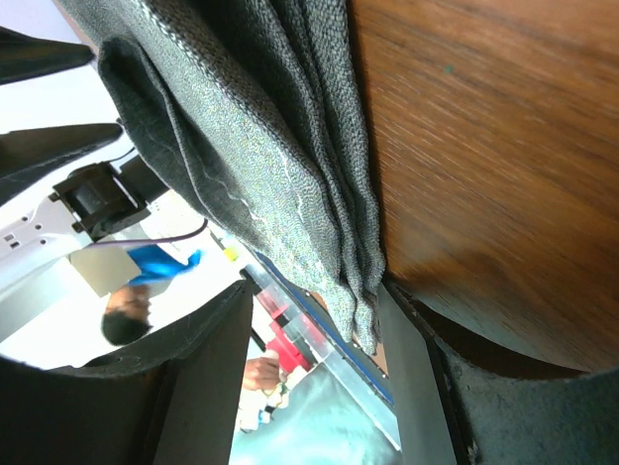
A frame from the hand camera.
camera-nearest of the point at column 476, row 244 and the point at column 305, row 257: point at column 476, row 244
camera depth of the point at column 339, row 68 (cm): 7.6
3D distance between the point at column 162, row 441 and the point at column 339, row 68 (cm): 7.5
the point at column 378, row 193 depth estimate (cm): 10.4
